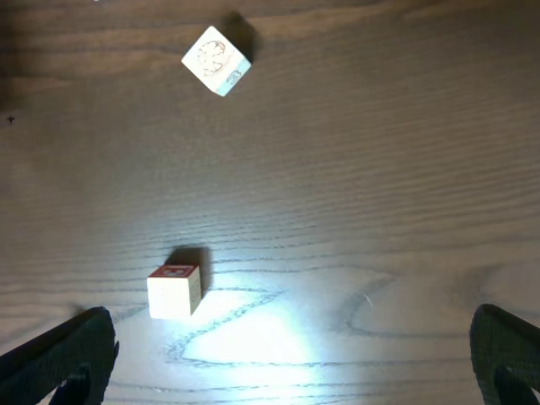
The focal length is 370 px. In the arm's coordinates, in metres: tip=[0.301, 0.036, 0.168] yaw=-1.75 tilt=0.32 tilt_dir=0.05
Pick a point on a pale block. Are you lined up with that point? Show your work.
Pale block: at (174, 279)
Going straight down, the gripper lands at: (305, 218)
Gap right in the picture ≈ -0.089 m
Gap up in the picture ≈ -0.040 m
Picture right, in the arm's axes = (cos(yaw), sin(yaw)) = (cos(-1.75), sin(-1.75)) = (-0.178, -0.984)
Picture up, in the arm's axes = (-sin(yaw), cos(yaw)) = (0.984, -0.178)
Move = gap right * picture right + gap up * picture up = -0.089 * (-0.178, -0.984) + (-0.040) * (0.984, -0.178) = (-0.024, 0.095) m
Goal = tip + move = (0.301, 0.036) + (-0.024, 0.095) = (0.277, 0.131) m
Length of the move = sqrt((-0.024)^2 + 0.095^2) = 0.098 m
Lined up (within 0.02 m)? 0.098 >= 0.02, so no
